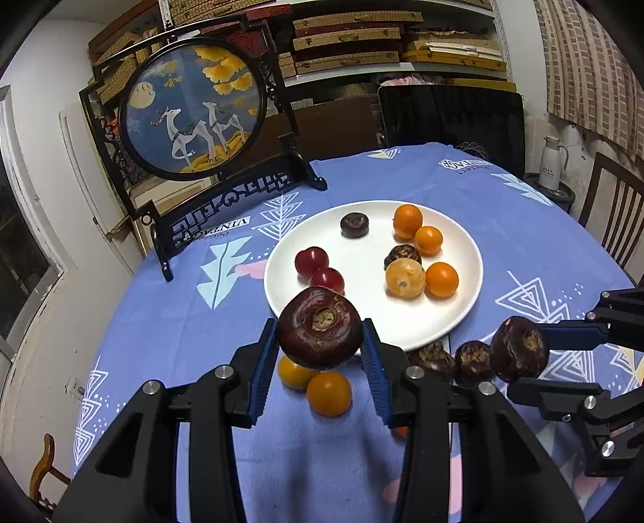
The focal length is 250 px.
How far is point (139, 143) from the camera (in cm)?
32.8
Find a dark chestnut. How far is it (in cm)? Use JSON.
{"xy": [318, 333], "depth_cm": 10.8}
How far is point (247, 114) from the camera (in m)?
0.427
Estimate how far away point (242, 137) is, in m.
0.446
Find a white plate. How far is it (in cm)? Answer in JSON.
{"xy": [405, 324], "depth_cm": 23.0}
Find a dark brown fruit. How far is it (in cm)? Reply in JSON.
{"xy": [401, 251], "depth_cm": 27.9}
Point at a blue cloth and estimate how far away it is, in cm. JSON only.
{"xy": [309, 467], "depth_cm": 14.8}
